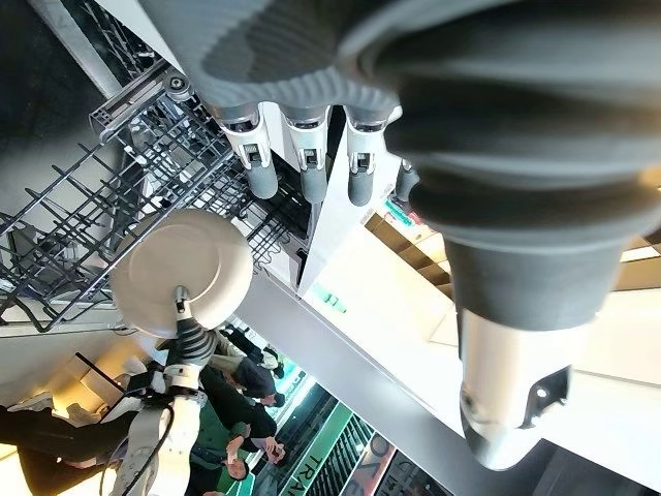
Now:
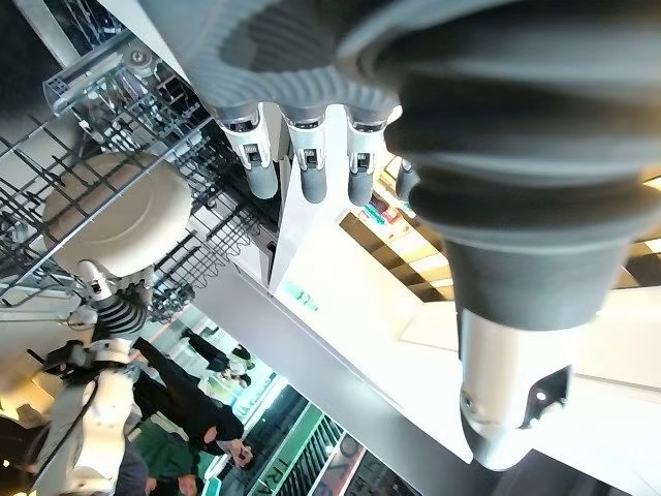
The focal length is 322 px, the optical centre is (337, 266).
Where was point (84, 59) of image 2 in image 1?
[126, 89]
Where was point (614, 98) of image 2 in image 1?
on the gripper
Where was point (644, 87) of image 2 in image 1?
on the gripper
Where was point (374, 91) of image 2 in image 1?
on the gripper
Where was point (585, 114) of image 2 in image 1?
on the gripper
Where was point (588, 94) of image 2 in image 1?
on the gripper
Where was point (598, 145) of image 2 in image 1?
on the gripper
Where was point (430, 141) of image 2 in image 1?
on the gripper
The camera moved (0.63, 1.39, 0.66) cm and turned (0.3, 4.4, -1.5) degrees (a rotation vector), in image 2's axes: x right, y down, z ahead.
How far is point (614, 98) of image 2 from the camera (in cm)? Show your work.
Same point in image 1: it moves with the camera, so can't triangulate
Estimated depth ~ 4.3 cm
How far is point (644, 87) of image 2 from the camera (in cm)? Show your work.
Same point in image 1: it moves with the camera, so can't triangulate
Estimated depth ~ 4.2 cm
